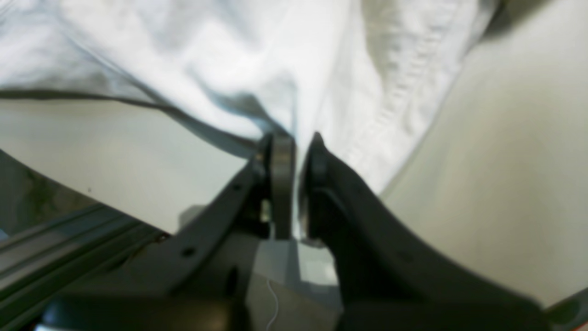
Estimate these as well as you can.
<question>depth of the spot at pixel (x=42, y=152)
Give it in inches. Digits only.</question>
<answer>8</answer>
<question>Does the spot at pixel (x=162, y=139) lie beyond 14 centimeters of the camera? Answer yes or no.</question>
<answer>yes</answer>
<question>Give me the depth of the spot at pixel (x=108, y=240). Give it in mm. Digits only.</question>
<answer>262</answer>
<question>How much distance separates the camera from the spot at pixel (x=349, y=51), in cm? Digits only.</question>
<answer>13</answer>
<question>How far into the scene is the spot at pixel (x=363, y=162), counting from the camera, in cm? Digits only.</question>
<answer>13</answer>
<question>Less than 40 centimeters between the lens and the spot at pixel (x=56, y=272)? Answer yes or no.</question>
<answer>yes</answer>
